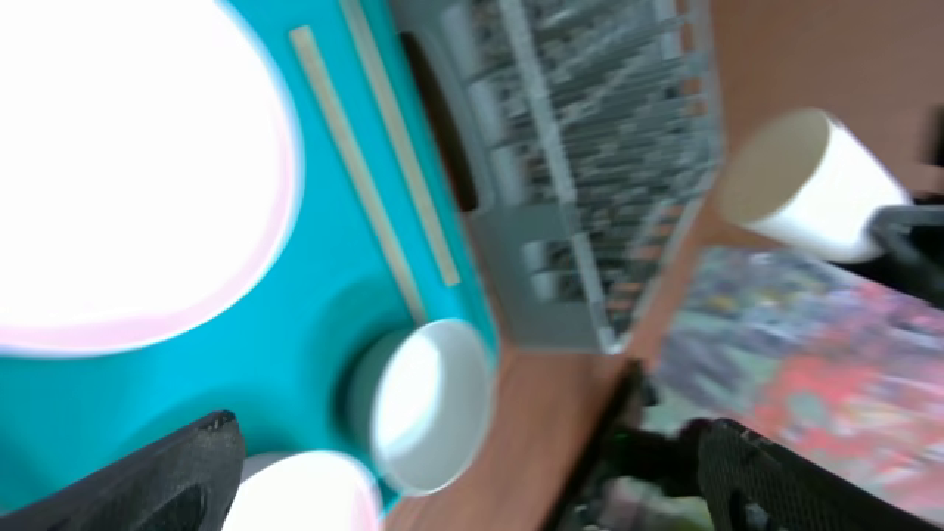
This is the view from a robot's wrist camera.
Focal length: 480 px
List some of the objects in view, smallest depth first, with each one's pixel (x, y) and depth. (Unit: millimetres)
- white plate: [151, 158], 239 mm
- turquoise placemat: [279, 357], 295 mm
- wooden chopstick: [301, 39], 302 mm
- wooden chopstick: [381, 86], 350 mm
- gray dish rack: [589, 132], 555 mm
- colorful patterned cloth: [844, 370], 950 mm

